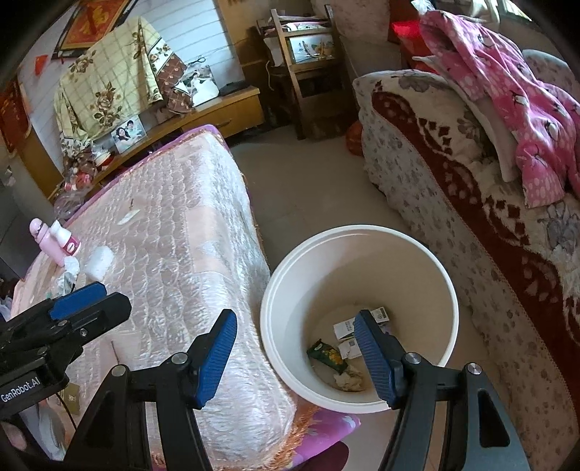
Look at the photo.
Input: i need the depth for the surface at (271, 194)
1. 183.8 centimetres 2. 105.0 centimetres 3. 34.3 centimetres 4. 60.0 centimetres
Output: 2.
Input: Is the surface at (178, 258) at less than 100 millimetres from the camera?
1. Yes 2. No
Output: 2.
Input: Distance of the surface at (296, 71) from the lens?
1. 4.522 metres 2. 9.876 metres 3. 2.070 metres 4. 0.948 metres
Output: 4.
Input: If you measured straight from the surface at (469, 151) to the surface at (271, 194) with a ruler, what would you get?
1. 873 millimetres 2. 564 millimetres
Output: 1.
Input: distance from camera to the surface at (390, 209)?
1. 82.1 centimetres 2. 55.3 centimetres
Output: 1.
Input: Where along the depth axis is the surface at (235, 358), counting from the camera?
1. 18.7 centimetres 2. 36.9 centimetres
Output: 1.
